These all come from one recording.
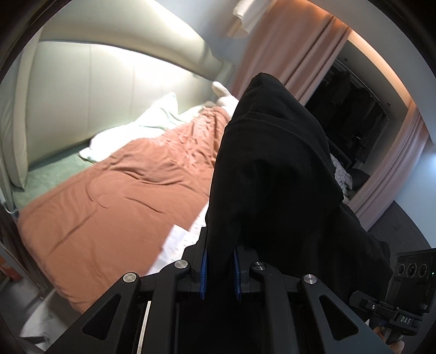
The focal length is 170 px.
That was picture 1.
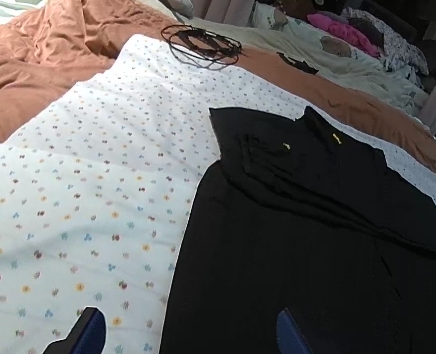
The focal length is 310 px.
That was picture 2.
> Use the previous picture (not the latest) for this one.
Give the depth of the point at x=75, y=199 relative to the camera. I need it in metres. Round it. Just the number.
0.34
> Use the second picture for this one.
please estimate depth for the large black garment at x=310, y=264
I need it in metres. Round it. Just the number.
0.33
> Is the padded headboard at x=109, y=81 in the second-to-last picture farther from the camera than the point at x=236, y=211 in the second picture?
Yes.
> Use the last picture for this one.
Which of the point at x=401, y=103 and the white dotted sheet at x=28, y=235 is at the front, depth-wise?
white dotted sheet at x=28, y=235
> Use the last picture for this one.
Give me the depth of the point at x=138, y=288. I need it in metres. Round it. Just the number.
0.24
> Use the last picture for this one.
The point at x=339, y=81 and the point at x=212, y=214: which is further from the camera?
point at x=339, y=81
